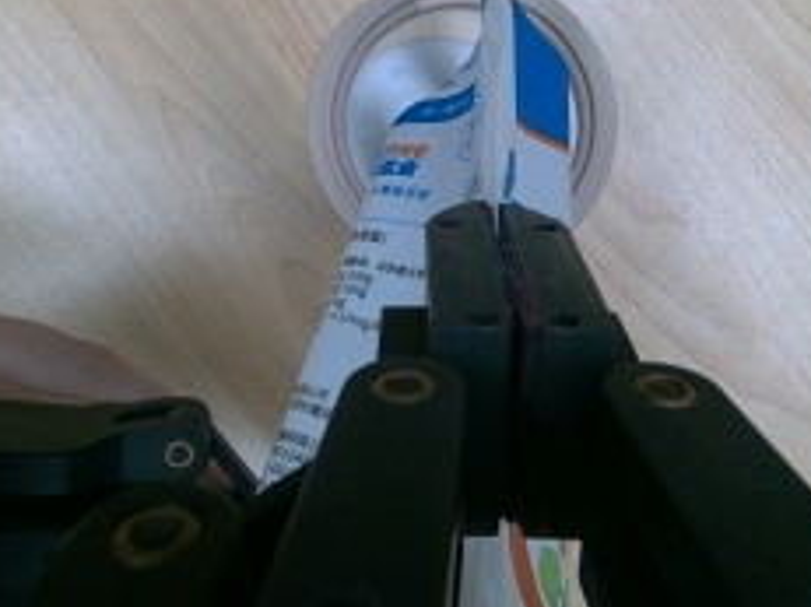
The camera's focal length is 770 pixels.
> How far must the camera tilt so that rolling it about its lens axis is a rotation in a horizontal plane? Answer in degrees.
6
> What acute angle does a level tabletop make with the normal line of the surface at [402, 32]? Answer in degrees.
59
